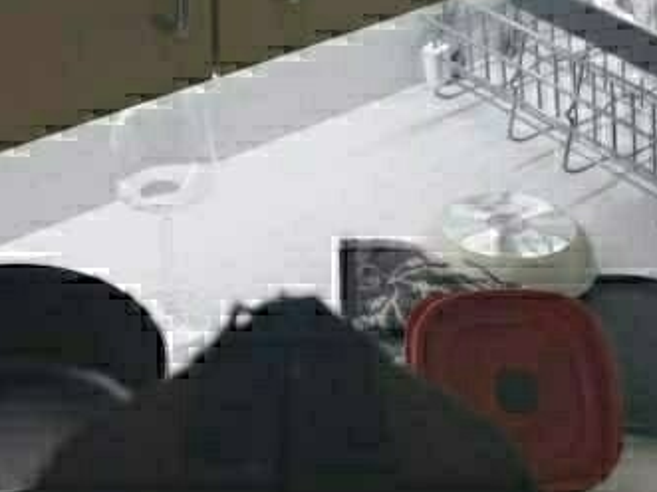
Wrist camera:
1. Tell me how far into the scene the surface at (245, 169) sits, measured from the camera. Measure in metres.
1.33
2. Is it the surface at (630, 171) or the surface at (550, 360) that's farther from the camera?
surface at (630, 171)
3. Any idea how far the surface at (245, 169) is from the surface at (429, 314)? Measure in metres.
0.39
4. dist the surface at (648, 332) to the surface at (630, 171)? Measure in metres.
0.26
